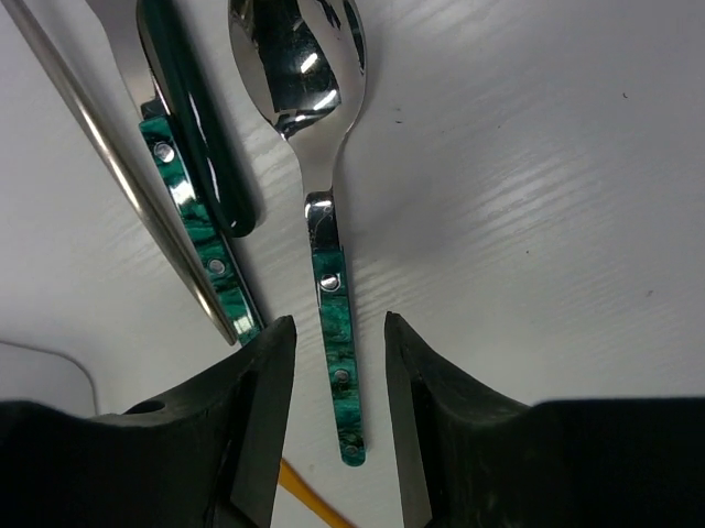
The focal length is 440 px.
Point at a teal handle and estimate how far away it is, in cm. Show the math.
Location: (218, 178)
Opposite edges: (172, 126), (215, 109)
Apparent size = √((215 − 172)² + (126 − 109)²) = 46 px
Actual size ≈ 1.7 cm
Distance = focal length × actual size / apparent size = 440 × 1.7 / 46 = 16.3 cm
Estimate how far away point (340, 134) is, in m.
0.149
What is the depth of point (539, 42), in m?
0.136
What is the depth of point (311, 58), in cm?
12.9
